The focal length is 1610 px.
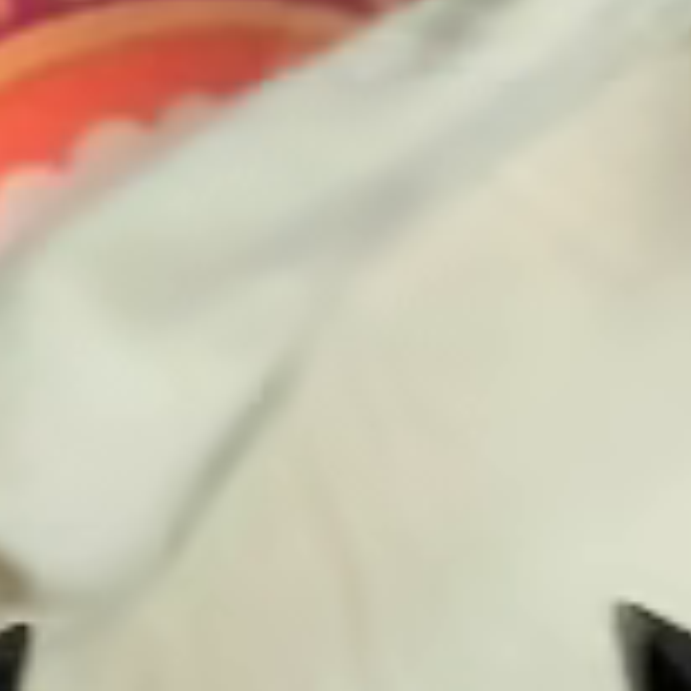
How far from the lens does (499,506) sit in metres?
0.521

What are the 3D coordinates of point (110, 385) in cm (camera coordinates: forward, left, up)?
(39.3, 5.7, -1.0)

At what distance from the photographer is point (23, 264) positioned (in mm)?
380

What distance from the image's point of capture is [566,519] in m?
0.545

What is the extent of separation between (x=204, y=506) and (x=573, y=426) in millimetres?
173

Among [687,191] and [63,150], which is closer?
[63,150]

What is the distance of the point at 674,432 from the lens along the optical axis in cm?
59.6

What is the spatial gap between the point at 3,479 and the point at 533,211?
247 millimetres

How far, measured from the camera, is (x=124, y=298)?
0.400 metres

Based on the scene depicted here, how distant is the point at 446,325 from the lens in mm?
513

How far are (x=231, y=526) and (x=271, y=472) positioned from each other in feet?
0.071

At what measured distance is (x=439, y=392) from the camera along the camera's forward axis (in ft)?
1.663

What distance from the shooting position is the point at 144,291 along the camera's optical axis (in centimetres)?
40.5

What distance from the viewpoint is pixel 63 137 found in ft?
1.373

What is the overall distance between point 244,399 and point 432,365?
9.1cm

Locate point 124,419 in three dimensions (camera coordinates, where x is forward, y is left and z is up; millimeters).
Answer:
(396, 54, -18)

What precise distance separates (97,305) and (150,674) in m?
0.097

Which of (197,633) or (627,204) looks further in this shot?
(627,204)

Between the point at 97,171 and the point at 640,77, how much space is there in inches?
10.23

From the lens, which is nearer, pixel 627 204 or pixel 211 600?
pixel 211 600

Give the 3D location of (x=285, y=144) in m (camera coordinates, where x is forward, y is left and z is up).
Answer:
(0.449, 0.017, 0.056)
